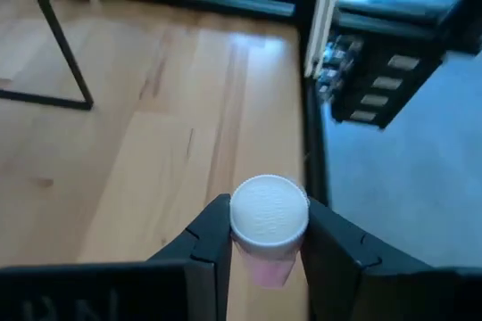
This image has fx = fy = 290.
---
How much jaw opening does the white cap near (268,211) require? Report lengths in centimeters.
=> Around 2.4 cm
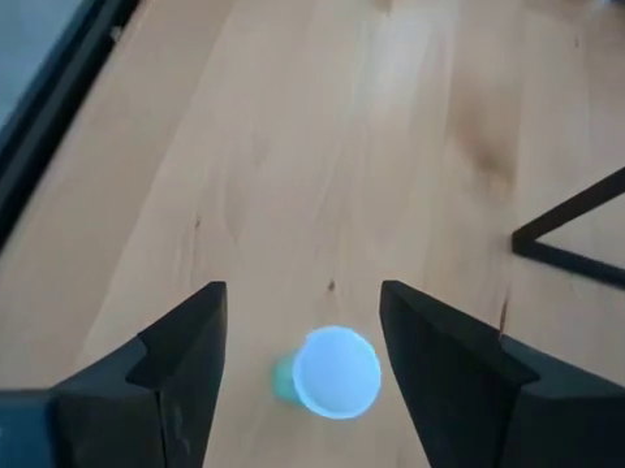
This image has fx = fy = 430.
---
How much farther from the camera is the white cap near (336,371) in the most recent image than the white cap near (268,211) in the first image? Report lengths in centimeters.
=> 3.3 cm
